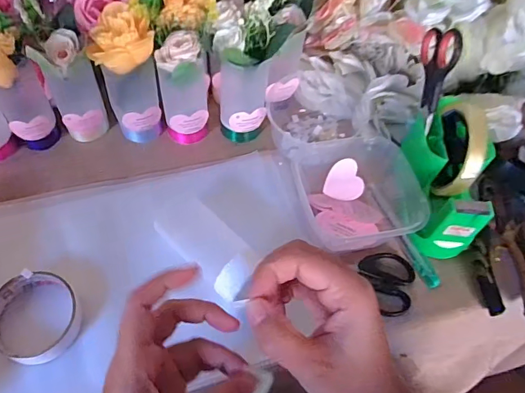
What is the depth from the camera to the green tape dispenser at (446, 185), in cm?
43.4
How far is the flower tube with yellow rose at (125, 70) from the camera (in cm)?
47.8
